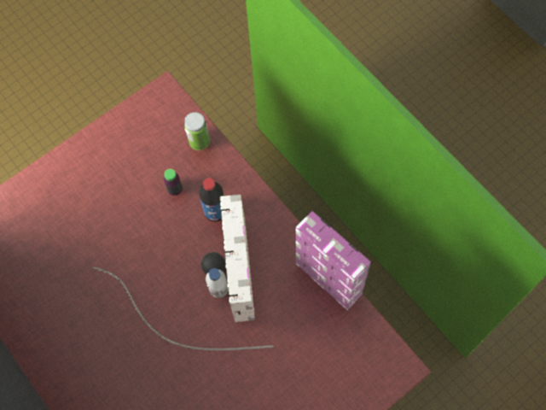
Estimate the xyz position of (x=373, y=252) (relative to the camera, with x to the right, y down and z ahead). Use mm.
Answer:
(377, 178, 3062)

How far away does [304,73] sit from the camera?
249.1 centimetres

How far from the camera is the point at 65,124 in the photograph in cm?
333.2

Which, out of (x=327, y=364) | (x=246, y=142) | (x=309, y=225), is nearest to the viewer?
(x=309, y=225)

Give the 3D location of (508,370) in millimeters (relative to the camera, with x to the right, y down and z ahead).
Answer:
(841, 590, 2913)

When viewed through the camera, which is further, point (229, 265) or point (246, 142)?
point (246, 142)

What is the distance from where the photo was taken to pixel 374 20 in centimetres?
347.7

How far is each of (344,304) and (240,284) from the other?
12.56 inches

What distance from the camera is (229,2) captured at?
3533mm

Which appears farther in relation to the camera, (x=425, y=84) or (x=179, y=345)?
(x=425, y=84)

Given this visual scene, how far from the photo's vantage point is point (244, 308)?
2.085m

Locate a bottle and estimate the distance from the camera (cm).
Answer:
[217, 283], 212.8 cm

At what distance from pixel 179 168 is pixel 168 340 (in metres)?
0.507

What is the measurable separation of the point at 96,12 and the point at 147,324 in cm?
181.2

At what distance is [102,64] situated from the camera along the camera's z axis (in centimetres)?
343.3

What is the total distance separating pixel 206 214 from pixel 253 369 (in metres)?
0.447

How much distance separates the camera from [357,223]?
3.003m

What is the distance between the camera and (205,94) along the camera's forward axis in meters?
3.366
